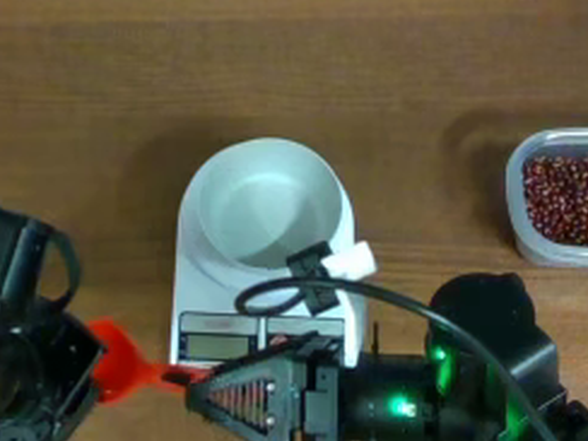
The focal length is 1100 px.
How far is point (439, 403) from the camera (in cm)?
65.2
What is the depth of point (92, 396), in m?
0.71
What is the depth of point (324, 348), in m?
0.67
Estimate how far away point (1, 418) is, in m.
0.65
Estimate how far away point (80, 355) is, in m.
0.69
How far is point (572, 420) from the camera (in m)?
0.64
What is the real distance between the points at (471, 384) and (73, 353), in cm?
24.6
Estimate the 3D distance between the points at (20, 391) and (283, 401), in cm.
15.8
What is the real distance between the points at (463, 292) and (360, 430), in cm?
11.7
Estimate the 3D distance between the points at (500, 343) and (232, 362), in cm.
21.2
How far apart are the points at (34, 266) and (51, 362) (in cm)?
8.6
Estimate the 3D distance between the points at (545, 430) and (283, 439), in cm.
15.1
